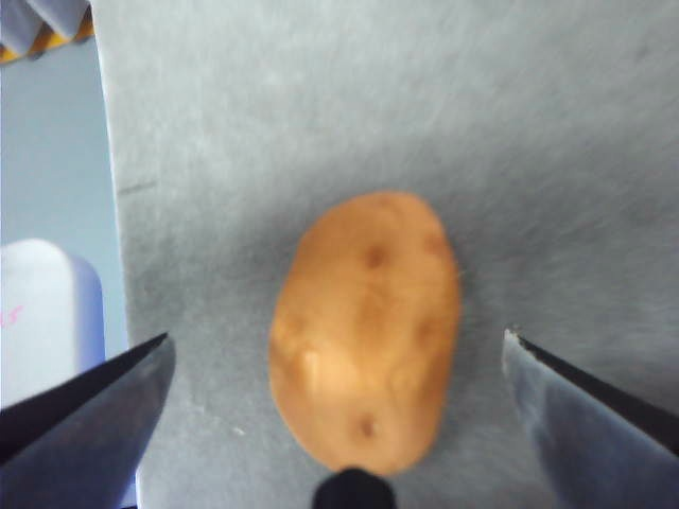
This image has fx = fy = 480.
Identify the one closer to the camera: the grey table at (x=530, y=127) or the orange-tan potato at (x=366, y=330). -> Going with the orange-tan potato.
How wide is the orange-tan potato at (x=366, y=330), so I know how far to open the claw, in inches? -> I'd put it at 2.4 in.
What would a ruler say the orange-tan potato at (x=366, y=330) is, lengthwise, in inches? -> 3.7 in, roughly.
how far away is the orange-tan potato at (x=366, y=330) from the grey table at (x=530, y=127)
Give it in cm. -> Roughly 12.7 cm.
